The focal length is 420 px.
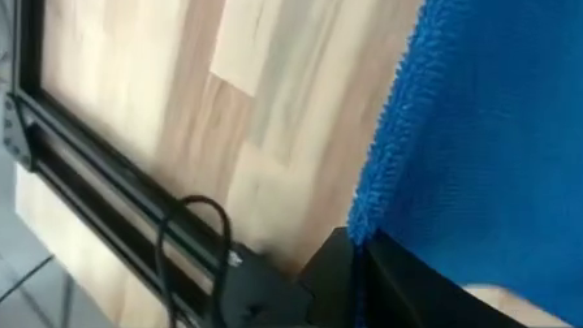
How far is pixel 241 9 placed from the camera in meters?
0.265

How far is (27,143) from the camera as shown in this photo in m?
0.435

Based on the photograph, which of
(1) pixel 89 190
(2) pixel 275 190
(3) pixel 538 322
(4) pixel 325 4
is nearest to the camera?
(3) pixel 538 322

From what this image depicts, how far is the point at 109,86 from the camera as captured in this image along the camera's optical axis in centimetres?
36.8

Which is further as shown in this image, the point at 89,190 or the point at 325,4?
the point at 89,190

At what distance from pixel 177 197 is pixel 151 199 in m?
0.021

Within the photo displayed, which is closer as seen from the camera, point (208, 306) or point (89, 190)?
point (208, 306)

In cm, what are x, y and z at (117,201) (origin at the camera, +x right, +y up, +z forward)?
(-14.7, -3.2, 36.5)

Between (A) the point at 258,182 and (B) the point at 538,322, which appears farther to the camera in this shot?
(A) the point at 258,182

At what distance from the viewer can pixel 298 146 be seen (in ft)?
0.835

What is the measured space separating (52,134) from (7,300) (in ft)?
11.750

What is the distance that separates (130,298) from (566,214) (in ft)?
1.178

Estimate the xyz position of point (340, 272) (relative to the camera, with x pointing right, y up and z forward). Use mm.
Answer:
(9, -20, 77)

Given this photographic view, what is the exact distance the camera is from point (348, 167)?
0.772 feet

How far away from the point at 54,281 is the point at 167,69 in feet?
9.449

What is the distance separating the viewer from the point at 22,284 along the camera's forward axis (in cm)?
301.4

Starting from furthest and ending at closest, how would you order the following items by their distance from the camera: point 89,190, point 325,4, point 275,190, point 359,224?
point 89,190 > point 275,190 > point 325,4 > point 359,224

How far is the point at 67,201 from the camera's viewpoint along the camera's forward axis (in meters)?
0.411

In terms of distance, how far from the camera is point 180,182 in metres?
0.330

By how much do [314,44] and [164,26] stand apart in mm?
132

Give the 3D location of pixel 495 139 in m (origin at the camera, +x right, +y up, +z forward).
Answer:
(0.072, 0.008, 0.144)

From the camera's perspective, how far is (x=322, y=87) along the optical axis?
0.238 metres

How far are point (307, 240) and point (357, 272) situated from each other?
18.1cm
